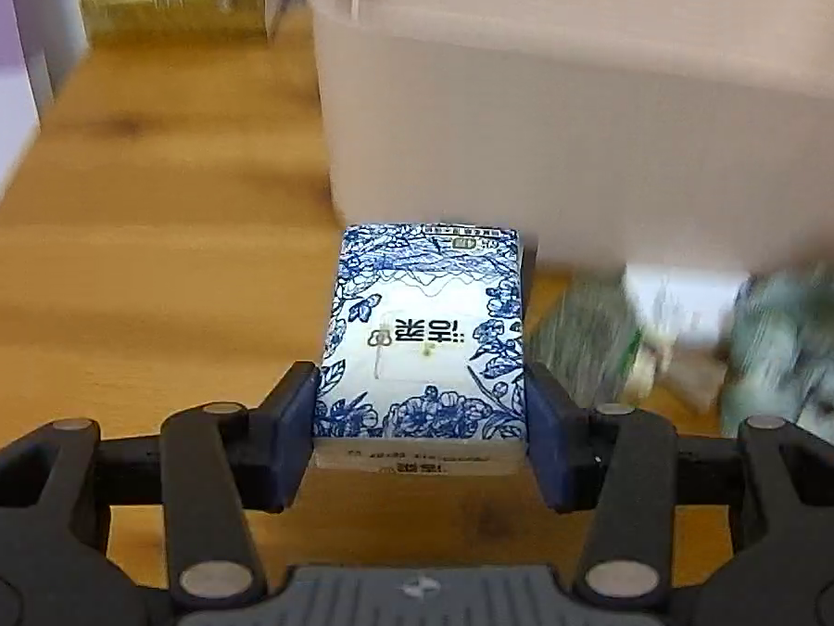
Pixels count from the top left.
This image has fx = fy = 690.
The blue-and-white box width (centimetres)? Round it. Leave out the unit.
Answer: 4
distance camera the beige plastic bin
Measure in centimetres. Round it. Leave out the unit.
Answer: 21
